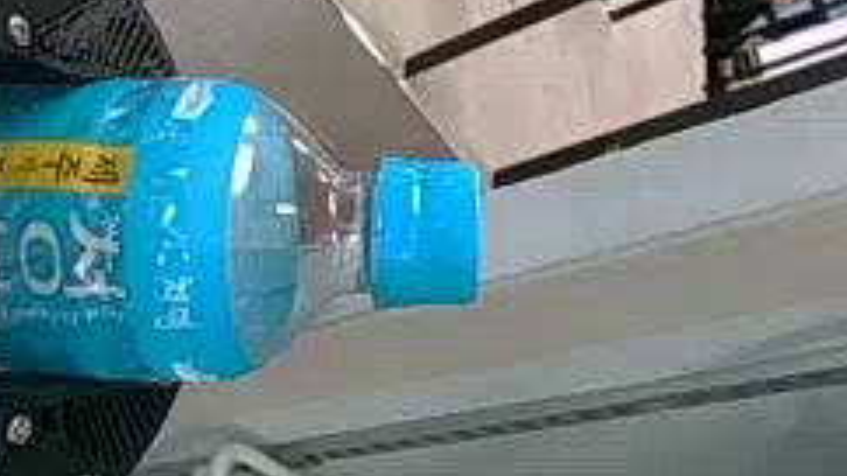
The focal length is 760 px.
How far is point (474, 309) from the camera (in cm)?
25.5
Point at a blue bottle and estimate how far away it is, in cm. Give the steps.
Location: (110, 229)
Opposite edges: (138, 82), (138, 379)
Size in pixels = 379 - 82 = 297 px
Physical size ≈ 6.0 cm
Distance = focal length × physical size / size in pixels = 760 × 6.0 / 297 = 15.4 cm
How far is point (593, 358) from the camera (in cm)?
27.2
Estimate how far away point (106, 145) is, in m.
0.144
